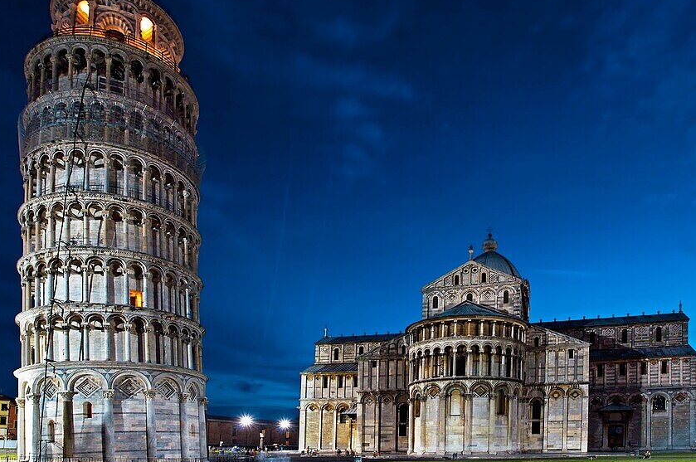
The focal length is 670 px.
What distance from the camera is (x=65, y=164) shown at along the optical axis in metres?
51.3

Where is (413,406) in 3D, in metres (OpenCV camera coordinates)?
(7.22, 19.28, 72.53)

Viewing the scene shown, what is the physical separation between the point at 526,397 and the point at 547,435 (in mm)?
4640

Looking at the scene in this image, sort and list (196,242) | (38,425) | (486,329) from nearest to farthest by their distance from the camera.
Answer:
(38,425) → (196,242) → (486,329)

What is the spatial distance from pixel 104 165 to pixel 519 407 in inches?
1925

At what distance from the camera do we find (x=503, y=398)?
6844 cm

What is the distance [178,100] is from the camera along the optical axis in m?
59.3

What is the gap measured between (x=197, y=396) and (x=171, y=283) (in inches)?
358

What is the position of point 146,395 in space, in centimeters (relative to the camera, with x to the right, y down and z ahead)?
(-1433, 1174, 4852)

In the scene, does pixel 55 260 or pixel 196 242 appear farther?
pixel 196 242

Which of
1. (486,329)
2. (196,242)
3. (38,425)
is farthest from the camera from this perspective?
(486,329)

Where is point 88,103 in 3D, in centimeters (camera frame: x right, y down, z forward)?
(-1969, -972, 5206)

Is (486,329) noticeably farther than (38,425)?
Yes

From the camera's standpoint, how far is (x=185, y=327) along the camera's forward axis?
5289 centimetres

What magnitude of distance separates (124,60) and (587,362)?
56.5m

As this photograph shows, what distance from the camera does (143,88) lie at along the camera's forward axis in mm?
55302

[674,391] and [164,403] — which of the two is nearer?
[164,403]

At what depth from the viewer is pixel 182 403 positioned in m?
50.8

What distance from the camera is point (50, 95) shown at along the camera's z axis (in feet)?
172

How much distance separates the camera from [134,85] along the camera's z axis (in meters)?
54.6

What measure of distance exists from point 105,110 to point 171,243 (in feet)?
37.0

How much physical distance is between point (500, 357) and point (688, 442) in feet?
85.8

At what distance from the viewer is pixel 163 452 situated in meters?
48.3
